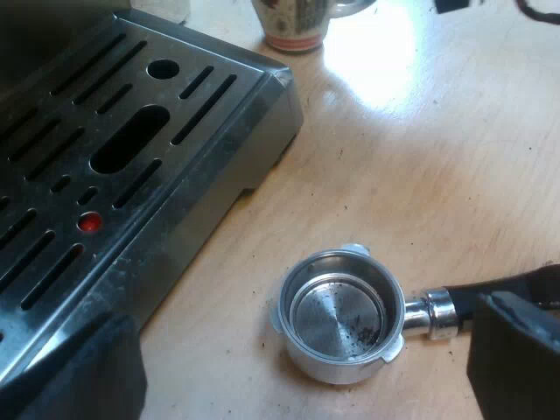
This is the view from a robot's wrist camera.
[request] Which is the more faraway one, the point at (42, 157) or the mug at (292, 25)?
[reply] I think the mug at (292, 25).
[request] Which is nearer in depth, the point at (190, 47) or the metal holder at (341, 315)?
[reply] The metal holder at (341, 315), by the look of it.
[request] I'd like the distance from the camera to the wooden table at (420, 175). No need to be exact.
[reply] Around 36 centimeters.
[request] hey which is further back, the point at (480, 243) or the point at (328, 59)
[reply] The more distant is the point at (328, 59).
